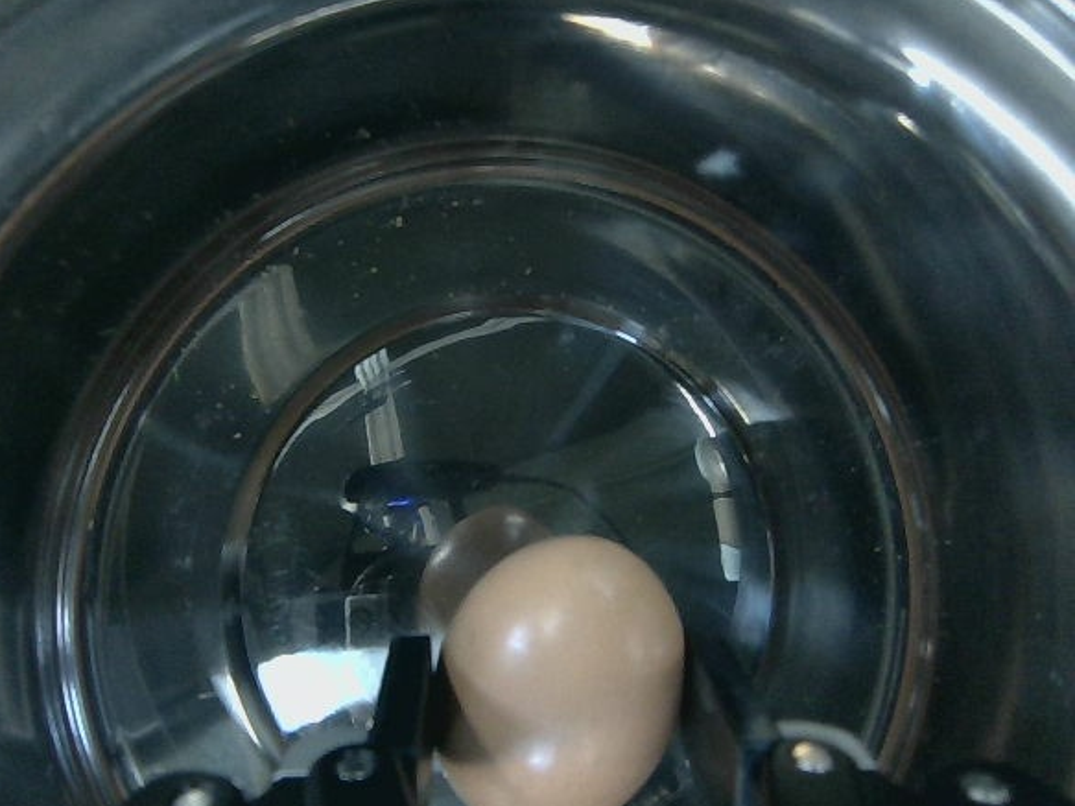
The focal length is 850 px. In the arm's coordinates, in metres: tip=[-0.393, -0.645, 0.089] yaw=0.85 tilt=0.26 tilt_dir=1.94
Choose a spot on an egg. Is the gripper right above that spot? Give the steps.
Egg: at (559, 672)
Where the gripper would land: (555, 685)
Error right in the image ≈ -0.004 m
Error up in the image ≈ 0.007 m
Image right, in the arm's axes = (cos(yaw), sin(yaw)) = (cos(0.85), sin(0.85)) = (0.660, 0.751)
Image up, in the arm's axes = (-sin(yaw), cos(yaw)) = (-0.751, 0.660)
Move = error right × image right + error up × image up = -0.004 × (0.660, 0.751) + 0.007 × (-0.751, 0.660) = (-0.008, 0.002) m
Goal = tip + move = (-0.393, -0.645) + (-0.008, 0.002) = (-0.401, -0.643) m
Length of the move = √((-0.008)² + 0.002²) = 0.008 m
Lined up (within 0.02 m)? 0.008 < 0.02, so yes
